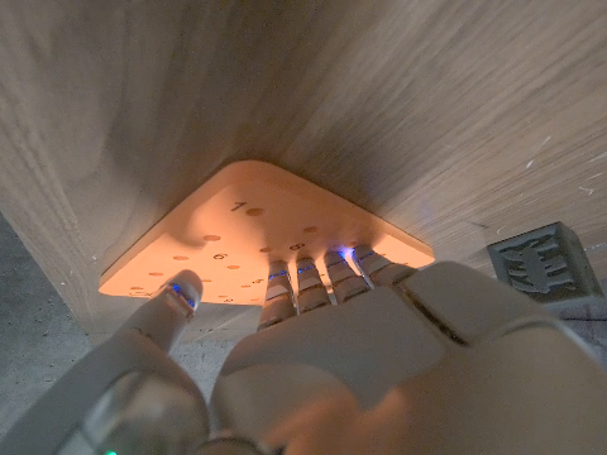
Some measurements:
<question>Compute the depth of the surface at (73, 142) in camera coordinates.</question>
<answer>Around 78 mm.</answer>
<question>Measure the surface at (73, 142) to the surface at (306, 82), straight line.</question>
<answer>My estimate is 65 mm.</answer>
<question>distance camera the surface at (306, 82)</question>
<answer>Approximately 66 mm.</answer>
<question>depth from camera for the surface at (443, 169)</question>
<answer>Somewhere near 95 mm.</answer>
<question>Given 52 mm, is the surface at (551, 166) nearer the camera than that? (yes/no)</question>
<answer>No</answer>
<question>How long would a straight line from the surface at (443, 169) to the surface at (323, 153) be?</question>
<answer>approx 42 mm</answer>
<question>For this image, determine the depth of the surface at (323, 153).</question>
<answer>Depth: 86 mm.</answer>
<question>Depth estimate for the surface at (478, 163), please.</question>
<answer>It's roughly 93 mm from the lens.</answer>
